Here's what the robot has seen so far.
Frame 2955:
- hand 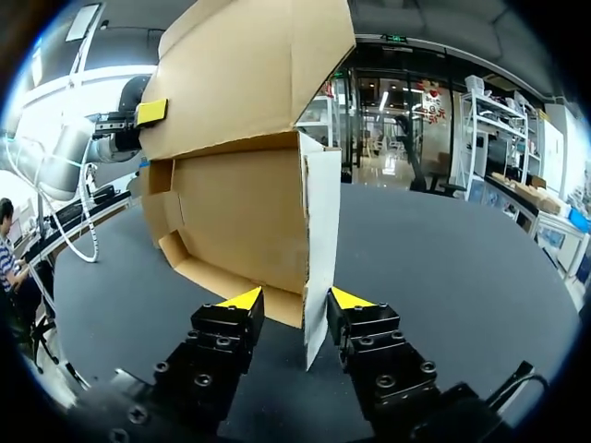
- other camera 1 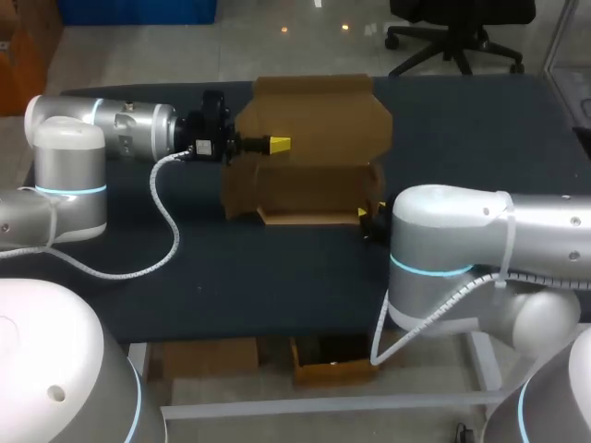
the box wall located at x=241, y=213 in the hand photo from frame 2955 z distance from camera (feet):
0.6
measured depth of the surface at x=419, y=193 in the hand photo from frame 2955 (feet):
1.5
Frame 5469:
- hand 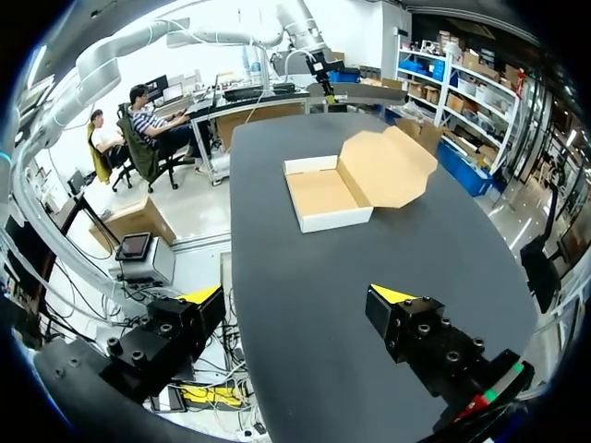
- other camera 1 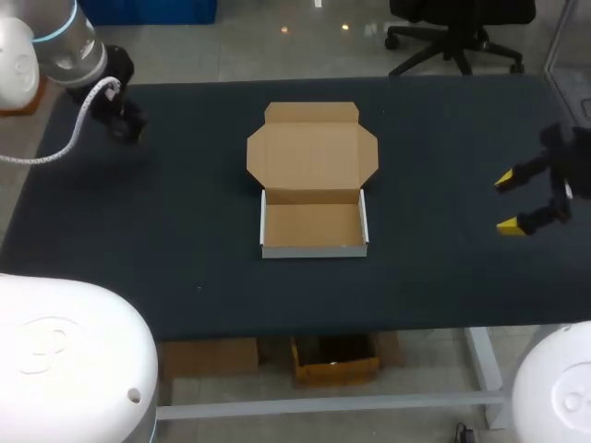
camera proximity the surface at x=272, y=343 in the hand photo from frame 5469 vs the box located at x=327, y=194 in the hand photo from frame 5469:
surface at x=272, y=343 in the hand photo from frame 5469
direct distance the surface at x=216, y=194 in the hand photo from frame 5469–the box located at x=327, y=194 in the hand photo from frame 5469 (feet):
4.7
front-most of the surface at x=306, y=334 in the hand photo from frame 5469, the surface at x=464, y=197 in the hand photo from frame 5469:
surface at x=306, y=334 in the hand photo from frame 5469
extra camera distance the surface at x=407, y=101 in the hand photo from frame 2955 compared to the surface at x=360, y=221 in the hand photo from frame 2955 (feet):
6.6
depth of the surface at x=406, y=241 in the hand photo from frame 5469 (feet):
1.1
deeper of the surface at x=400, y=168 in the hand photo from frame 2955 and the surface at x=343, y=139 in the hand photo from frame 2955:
surface at x=400, y=168 in the hand photo from frame 2955
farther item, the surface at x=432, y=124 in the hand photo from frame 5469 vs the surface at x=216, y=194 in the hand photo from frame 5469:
surface at x=432, y=124 in the hand photo from frame 5469
